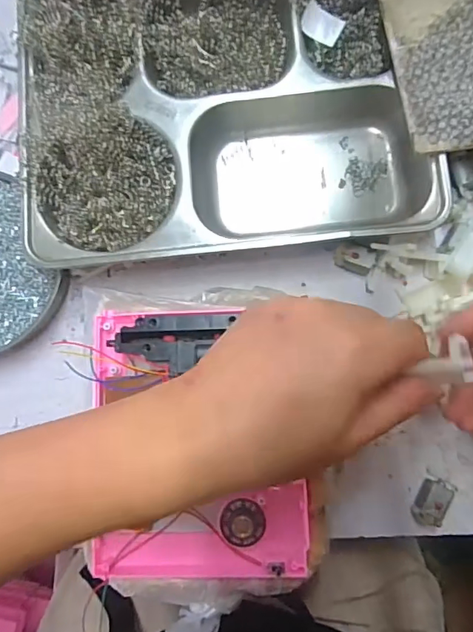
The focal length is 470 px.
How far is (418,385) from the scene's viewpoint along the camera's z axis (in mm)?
218

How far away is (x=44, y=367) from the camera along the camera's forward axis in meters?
0.352

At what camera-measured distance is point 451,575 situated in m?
0.931

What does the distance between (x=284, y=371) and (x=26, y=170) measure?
0.799 ft

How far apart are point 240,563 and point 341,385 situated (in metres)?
0.168

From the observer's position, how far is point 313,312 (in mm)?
198

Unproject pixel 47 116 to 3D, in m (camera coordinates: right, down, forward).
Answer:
(-0.130, -0.137, 0.326)

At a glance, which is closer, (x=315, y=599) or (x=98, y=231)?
(x=98, y=231)

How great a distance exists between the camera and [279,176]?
1.153ft

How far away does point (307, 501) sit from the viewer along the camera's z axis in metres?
0.289

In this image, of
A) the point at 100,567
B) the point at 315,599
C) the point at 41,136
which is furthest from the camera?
the point at 315,599

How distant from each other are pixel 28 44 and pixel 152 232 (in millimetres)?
163

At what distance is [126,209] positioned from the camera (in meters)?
0.322

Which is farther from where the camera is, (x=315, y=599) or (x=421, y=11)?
(x=315, y=599)

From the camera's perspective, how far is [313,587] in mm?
374

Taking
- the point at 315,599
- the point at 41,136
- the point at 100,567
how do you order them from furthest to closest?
the point at 315,599, the point at 41,136, the point at 100,567

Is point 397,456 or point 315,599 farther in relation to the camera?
point 315,599

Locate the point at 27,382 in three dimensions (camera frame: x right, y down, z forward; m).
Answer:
(-0.155, 0.050, 0.353)

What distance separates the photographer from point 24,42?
335 mm

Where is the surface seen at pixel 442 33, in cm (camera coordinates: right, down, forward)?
(13.6, -18.6, 31.2)

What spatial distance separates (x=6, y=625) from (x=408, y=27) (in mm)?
861

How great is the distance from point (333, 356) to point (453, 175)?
21.4 centimetres

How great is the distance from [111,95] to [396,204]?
21.4 centimetres
